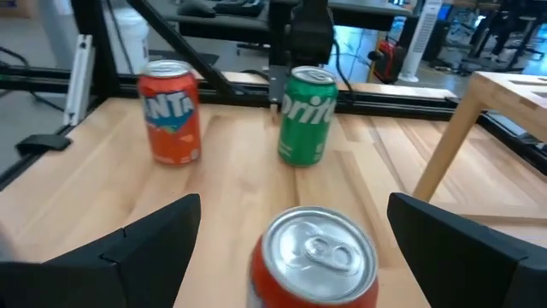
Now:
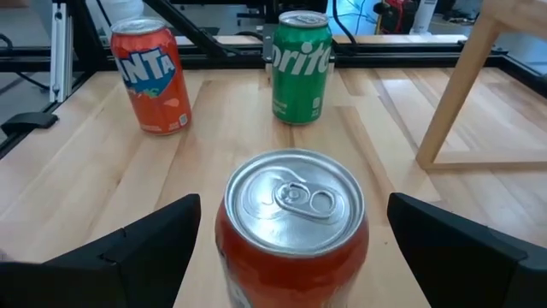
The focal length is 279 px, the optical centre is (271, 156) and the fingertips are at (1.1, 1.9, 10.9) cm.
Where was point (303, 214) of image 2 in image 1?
[326, 266]
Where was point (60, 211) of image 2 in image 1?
[73, 236]
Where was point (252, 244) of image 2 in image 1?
[285, 289]
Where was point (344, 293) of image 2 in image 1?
out of view
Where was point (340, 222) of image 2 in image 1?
[356, 276]
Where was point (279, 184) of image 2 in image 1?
[306, 237]
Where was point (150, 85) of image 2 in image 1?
[170, 122]
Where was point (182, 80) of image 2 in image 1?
[198, 119]
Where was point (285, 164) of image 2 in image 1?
[310, 219]
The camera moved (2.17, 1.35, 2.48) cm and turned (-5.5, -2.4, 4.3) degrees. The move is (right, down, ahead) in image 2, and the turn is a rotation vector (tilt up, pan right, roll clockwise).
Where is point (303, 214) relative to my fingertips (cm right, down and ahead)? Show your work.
Match in image 1: (326, 266)
Lens distortion: small
Without the rotation = (326, 266) rotated by (5.5, 2.4, -4.3) degrees = (343, 232)
Disparity in x = 343 − 303 = 40 px
Pixels from centre = 343 − 271 = 72 px
Depth = (focal length × move right − pixels from centre × move ahead) / disparity = (279 × 2.17 − 72 × 2.48) / 40 = (605.43 − 178.56) / 40 = 426.87 / 40 = 10.7 cm
Right of the camera = (x − centre x) × depth / focal length = (303 − 271) × 10.7 / 279 = 1.2 cm
Down from the camera = (y − centre y) × depth / focal length = (214 − 156) × 10.7 / 279 = 2.2 cm
Offset = (right, down, depth) − fingertips = (1.2, 2.2, 10.7) − (1.1, 1.9, 10.9) = (0.1, 0.3, -0.2) cm
Is that point where the fingertips would close? yes
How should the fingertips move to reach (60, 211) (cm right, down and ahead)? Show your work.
Match in image 1: (73, 236)
Lens distortion: small
Without the rotation = (73, 236) rotated by (5.5, 2.4, -4.3) degrees = (100, 219)
Disparity in x = 100 − 60 = 40 px
Pixels from centre = 100 − 271 = -171 px
Depth = (focal length × move right − pixels from centre × move ahead) / disparity = (279 × 2.17 − (-171) × 2.48) / 40 = (605.43 − (-424.08)) / 40 = 1029.51 / 40 = 25.7 cm
Right of the camera ≈ -19.7 cm
Down from the camera ≈ 5.1 cm
Offset = (right, down, depth) − fingertips = (-19.7, 5.1, 25.7) − (1.1, 1.9, 10.9) = (-20.8, 3.2, 14.8) cm
Is that point where the fingertips would close? no
